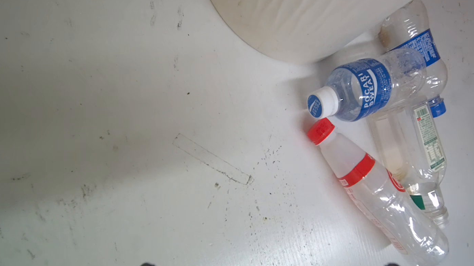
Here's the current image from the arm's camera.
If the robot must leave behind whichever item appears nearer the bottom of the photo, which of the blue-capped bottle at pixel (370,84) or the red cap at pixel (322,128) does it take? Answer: the blue-capped bottle
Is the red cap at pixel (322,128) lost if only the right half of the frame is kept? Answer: no
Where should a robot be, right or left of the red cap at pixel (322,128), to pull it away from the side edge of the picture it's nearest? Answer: left
